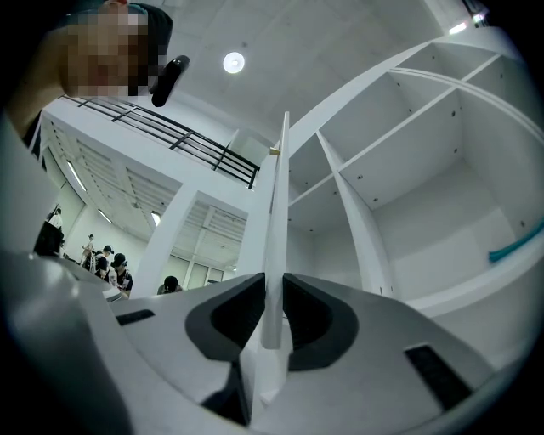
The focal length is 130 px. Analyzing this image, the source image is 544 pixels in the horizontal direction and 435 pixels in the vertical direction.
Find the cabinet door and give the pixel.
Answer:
[278, 195]

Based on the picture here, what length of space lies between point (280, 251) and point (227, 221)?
2.658m

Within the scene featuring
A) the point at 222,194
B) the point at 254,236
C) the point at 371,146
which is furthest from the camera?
the point at 222,194

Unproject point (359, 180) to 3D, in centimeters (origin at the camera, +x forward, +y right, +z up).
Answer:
(30.2, 23.6, 9.0)

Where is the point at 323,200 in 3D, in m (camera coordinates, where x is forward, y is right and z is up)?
(0.390, 0.161, 0.041)

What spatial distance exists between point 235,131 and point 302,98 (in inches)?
83.40

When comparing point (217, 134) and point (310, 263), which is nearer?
point (310, 263)

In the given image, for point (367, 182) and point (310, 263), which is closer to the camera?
point (367, 182)

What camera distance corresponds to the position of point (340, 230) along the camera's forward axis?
482 mm

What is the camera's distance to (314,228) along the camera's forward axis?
0.537m

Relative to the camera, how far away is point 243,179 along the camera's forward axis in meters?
2.460

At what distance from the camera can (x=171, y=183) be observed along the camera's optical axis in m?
1.545

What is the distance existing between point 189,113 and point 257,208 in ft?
12.276

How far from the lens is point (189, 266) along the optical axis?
574.8cm

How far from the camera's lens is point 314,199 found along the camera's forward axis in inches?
15.30

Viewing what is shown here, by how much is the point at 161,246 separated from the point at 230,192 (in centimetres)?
119.3

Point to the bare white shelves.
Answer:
[409, 177]

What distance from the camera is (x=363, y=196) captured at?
13.62 inches

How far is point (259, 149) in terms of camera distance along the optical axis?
3867 mm
